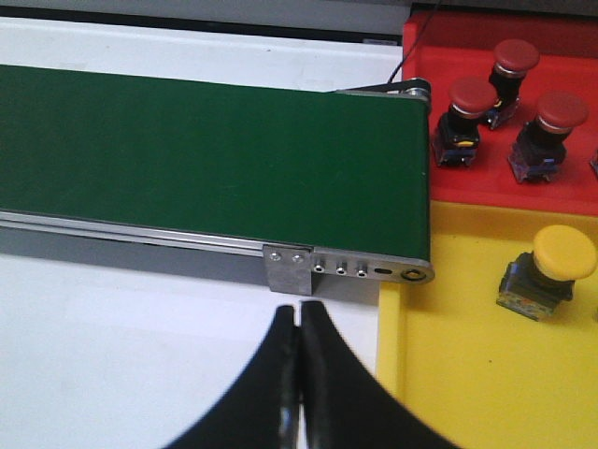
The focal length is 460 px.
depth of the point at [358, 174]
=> It's roughly 33.9 centimeters from the lens.
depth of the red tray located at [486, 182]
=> It's roughly 41.6 centimeters from the lens.
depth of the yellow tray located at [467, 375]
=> It's roughly 32.3 centimeters from the lens.
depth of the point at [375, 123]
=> It's roughly 36.7 centimeters from the lens.
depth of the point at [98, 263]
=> It's roughly 38.3 centimeters from the lens.
